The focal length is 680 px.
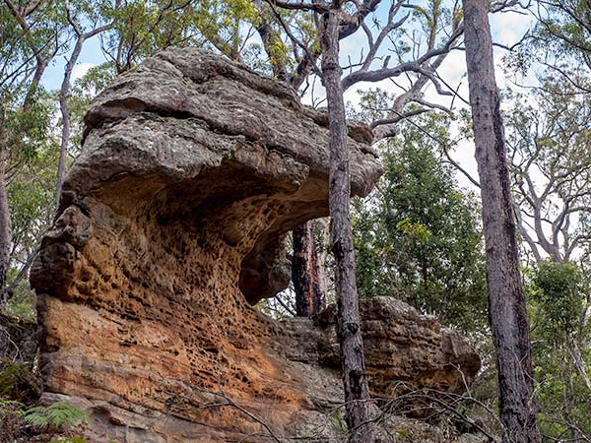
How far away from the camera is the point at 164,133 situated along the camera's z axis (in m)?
9.06

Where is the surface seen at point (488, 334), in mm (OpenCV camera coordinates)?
(4811, 2821, 17229)

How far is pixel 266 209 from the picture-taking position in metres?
11.5

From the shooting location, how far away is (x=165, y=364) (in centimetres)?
896

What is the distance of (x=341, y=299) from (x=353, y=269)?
0.46 m

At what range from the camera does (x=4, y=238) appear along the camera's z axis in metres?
15.3

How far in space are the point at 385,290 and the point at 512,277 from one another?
699 cm

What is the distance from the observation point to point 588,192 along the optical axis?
24923 millimetres

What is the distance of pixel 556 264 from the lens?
16342 millimetres

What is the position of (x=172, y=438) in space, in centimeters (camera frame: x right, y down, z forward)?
(-152, 268, 836)

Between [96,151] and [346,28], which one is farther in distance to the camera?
[346,28]

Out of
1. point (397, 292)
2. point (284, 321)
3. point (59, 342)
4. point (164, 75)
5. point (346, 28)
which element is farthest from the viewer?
point (346, 28)

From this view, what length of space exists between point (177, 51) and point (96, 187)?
3.25 m

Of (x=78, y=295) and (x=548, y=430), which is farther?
(x=548, y=430)

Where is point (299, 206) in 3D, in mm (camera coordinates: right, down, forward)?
(78, -276, 12309)

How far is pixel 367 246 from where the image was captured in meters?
16.2

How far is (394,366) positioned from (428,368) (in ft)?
2.38

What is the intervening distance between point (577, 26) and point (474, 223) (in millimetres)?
5984

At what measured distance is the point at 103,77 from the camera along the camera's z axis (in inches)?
827

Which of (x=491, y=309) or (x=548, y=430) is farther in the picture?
(x=548, y=430)

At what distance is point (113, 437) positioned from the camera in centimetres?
766

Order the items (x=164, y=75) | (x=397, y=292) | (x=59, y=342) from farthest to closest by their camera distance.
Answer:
(x=397, y=292), (x=164, y=75), (x=59, y=342)

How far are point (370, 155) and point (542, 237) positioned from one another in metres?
13.7
